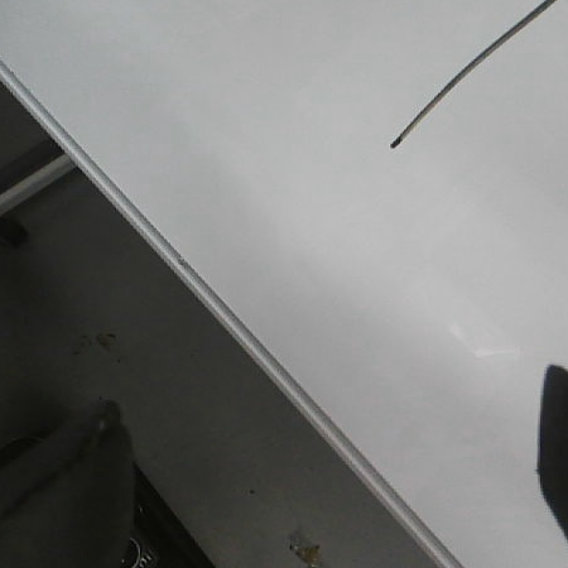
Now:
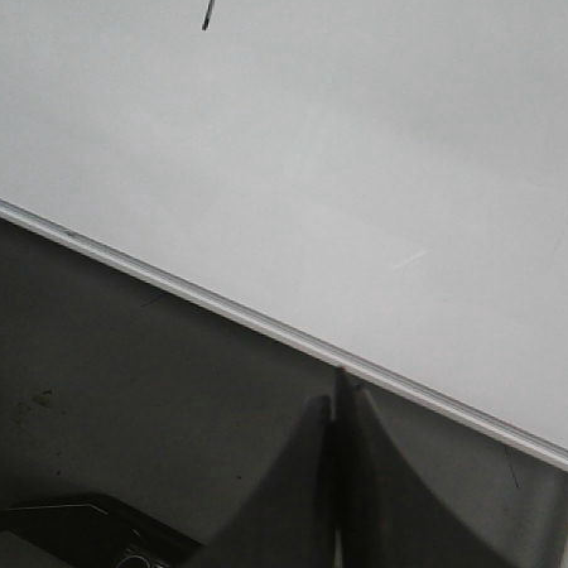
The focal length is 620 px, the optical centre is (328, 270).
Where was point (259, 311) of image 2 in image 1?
[334, 421]
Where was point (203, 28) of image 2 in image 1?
[392, 146]
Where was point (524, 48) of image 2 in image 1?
out of view
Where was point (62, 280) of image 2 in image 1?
hidden
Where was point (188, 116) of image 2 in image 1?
[340, 216]
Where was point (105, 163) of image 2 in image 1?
[240, 218]
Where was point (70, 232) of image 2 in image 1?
[182, 261]
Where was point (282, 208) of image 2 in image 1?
[399, 344]
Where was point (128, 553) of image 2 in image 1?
[125, 530]
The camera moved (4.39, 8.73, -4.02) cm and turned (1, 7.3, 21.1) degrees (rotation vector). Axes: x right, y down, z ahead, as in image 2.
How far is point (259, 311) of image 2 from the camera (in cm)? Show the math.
Same point in image 1: (334, 421)
Lens distortion: small
Corrected for the turn = (334, 421) rotated by (-1, -7.3, -21.1) degrees = (313, 435)
Shift in y = 435 - 311 = 124 px
Pixels from centre = 435 - 270 = 165 px
Depth = (focal length * move down - pixels from centre * move ahead) / shift = (620 * 8.73 - 165 * (-4.02)) / 124 = (5412.6 - (-663.3)) / 124 = 6075.9 / 124 = 49.0 cm
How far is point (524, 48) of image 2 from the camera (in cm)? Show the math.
Same point in image 1: out of view, so can't triangulate
Depth by eye: about 33.2 cm
